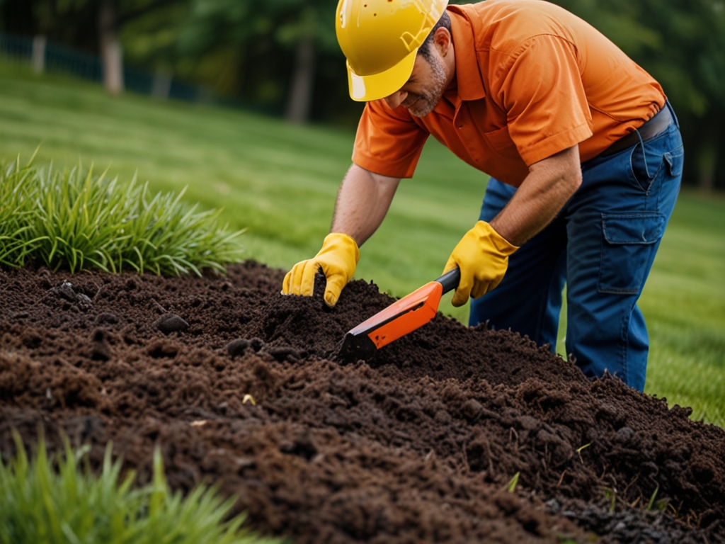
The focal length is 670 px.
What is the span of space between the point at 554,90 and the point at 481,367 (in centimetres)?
119

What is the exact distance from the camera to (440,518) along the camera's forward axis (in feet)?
5.56

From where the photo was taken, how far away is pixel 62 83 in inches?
887

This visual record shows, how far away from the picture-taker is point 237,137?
18531 millimetres

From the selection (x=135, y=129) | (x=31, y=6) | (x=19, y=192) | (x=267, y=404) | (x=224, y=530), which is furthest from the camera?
(x=31, y=6)

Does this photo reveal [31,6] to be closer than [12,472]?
No

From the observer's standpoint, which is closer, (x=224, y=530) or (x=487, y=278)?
(x=224, y=530)

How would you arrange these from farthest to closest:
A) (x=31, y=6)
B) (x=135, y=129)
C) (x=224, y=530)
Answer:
(x=31, y=6), (x=135, y=129), (x=224, y=530)

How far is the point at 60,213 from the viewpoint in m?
3.60

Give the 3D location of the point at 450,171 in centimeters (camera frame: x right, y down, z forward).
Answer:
(328, -373, 2492)

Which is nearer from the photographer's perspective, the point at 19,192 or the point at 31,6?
the point at 19,192

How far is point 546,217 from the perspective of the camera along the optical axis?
287cm

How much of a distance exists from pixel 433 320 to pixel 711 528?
1.42 meters

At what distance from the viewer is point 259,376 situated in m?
2.28

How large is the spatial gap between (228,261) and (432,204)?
9.68 m

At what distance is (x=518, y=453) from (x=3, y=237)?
260 cm

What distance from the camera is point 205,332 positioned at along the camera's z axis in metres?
2.89

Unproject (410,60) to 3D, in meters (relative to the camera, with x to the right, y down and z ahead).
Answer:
(0.20, -0.89, 2.83)

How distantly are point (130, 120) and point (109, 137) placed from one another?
5244mm

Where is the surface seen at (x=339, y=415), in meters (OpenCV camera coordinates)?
(-0.07, 0.46, 2.17)

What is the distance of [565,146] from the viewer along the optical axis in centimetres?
272

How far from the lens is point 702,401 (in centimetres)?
375

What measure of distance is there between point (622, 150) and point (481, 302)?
50.6 inches
